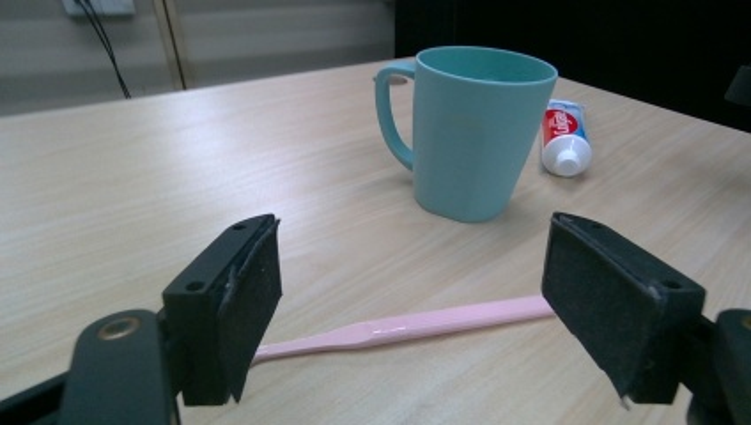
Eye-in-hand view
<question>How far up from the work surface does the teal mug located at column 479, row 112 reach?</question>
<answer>approximately 0.100 meters</answer>
